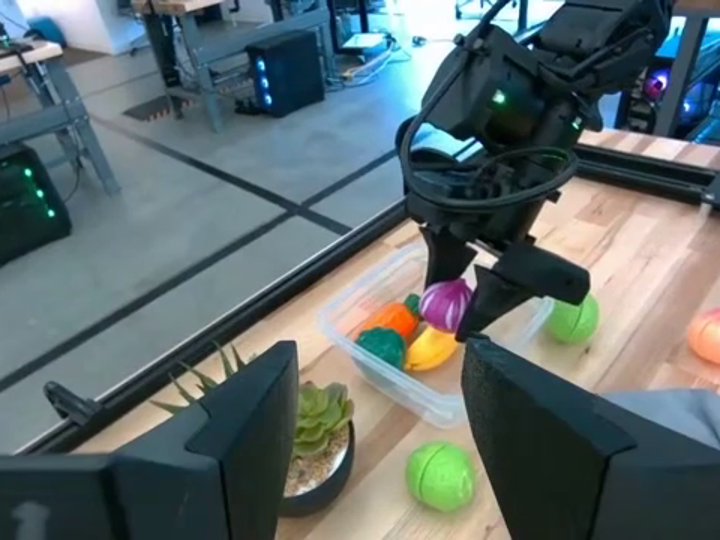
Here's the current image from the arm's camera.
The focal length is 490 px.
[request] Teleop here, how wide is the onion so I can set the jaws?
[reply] The width of the onion is 0.037 meters.
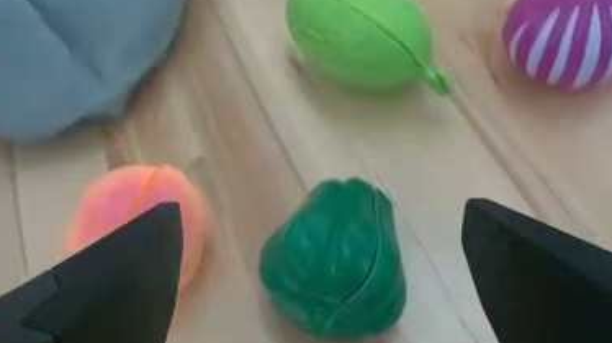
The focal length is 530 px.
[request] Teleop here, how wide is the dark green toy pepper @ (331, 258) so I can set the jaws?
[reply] The width of the dark green toy pepper @ (331, 258) is 0.047 meters.
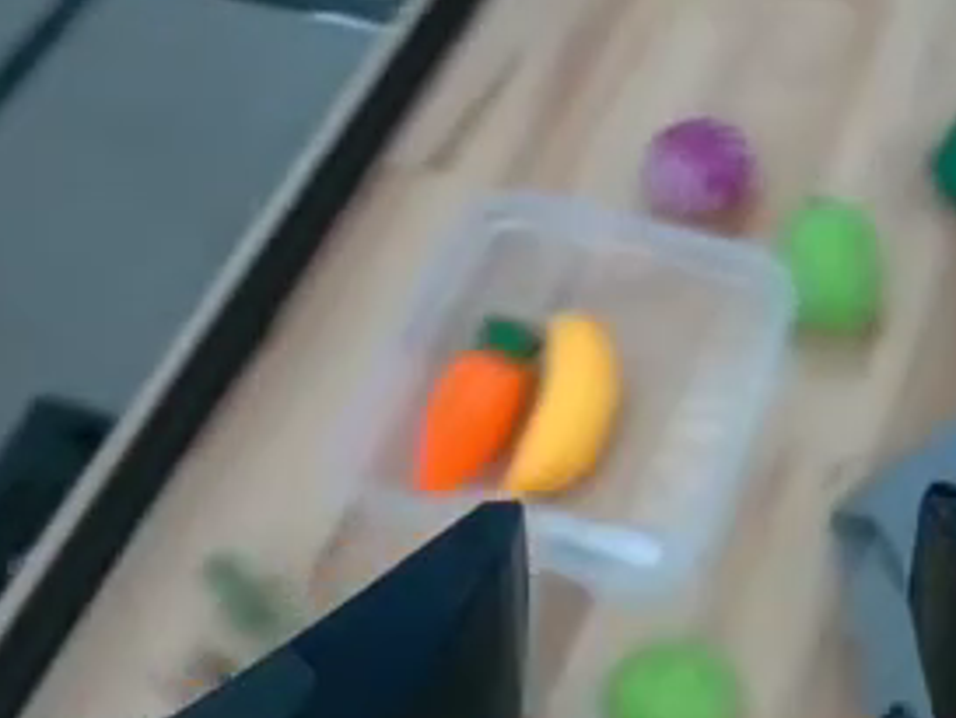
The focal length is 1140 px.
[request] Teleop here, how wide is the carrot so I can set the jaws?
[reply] The width of the carrot is 0.039 meters.
